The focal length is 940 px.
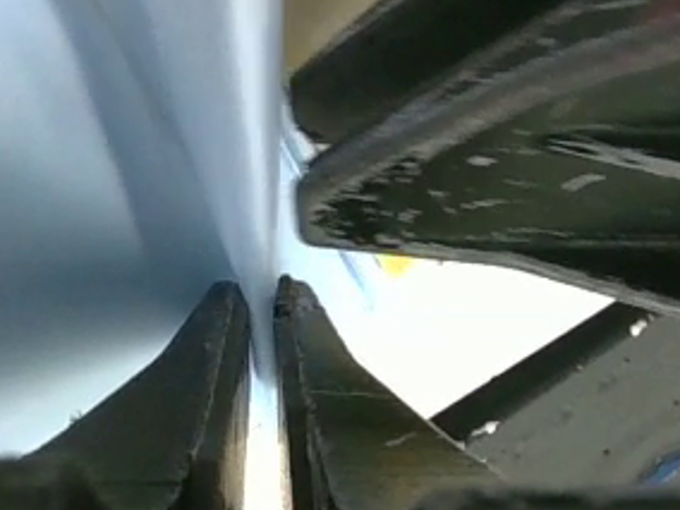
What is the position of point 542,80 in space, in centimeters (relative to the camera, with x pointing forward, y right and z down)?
(9.6, 2.0, -1.8)

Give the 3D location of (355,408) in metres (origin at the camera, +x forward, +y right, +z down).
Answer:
(0.094, 0.001, 0.015)

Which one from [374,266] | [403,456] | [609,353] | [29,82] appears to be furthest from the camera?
[609,353]

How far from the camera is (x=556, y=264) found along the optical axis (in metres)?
0.119

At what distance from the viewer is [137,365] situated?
0.144m

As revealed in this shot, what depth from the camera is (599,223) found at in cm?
11.6

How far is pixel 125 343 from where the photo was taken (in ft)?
0.464

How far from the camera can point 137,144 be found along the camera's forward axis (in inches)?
5.03

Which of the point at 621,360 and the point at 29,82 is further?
the point at 621,360

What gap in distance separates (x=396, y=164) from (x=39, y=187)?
48 millimetres

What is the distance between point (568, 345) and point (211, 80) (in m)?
0.143

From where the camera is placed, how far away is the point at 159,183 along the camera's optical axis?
0.133m

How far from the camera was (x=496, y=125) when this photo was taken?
101 millimetres

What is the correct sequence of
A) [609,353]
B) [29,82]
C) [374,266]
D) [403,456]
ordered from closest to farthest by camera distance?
[403,456] → [29,82] → [374,266] → [609,353]

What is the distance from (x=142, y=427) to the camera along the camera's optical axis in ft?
0.287

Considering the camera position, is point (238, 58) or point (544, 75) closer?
point (544, 75)

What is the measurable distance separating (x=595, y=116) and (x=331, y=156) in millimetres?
32

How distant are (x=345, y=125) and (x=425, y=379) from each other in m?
0.086

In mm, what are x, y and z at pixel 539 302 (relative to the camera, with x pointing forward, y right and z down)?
(223, 46, 11)

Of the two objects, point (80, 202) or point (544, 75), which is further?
point (80, 202)

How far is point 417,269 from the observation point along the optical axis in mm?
191

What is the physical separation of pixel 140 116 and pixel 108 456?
0.060m
